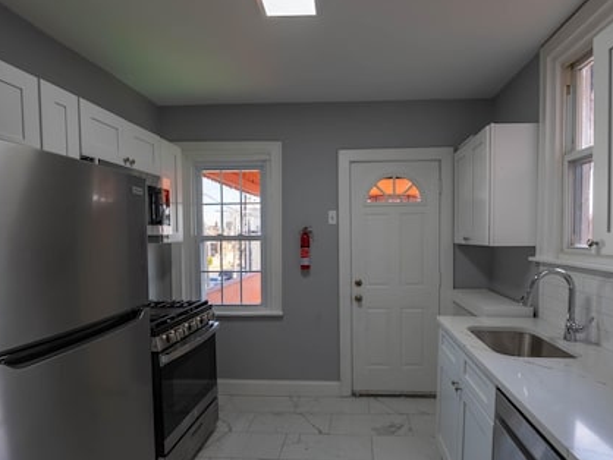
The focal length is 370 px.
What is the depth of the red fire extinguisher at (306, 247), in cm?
319.6
